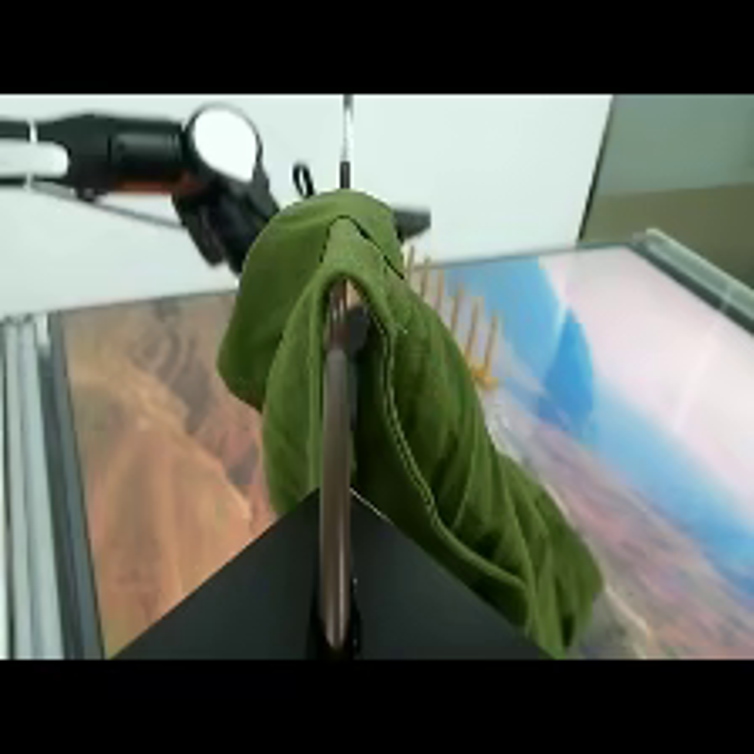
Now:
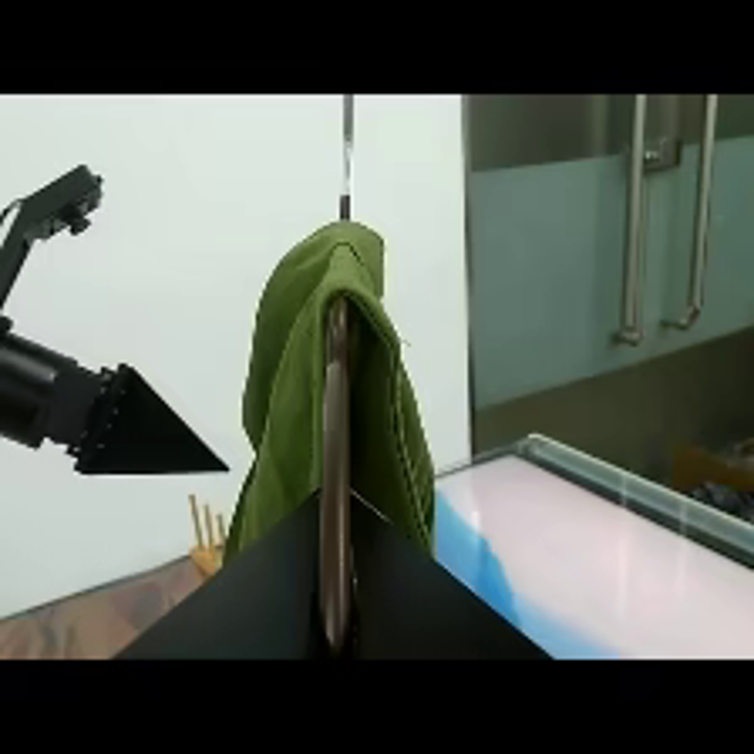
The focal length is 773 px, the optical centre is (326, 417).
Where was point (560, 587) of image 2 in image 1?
[640, 381]
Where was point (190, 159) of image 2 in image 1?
out of view
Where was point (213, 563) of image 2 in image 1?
hidden
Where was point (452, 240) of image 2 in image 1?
out of view
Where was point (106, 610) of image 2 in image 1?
[203, 318]
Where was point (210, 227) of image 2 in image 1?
out of view
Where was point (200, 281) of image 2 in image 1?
out of view
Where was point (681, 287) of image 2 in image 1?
out of view
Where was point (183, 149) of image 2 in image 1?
out of view
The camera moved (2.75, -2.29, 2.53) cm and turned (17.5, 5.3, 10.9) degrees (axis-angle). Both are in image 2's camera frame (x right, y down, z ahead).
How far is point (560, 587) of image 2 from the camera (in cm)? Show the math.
In image 1: (640, 381)
Lens distortion: small
Corrected for the turn = (640, 381) rotated by (-17.5, -5.3, -10.9) degrees = (575, 565)
Disparity in y = 565 - 587 = -22 px
Pixels from centre = 565 - 417 = 148 px
Depth = (focal length × move down - pixels from centre × move ahead) / disparity = (773 × (-2.29) - 148 × 2.53) / (-22) = (-1770.17 - 374.44) / (-22) = -2144.61 / (-22) = 97.5 cm
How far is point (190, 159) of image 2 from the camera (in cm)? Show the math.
In image 1: out of view, so can't triangulate
Estimated depth ≈ 97.8 cm
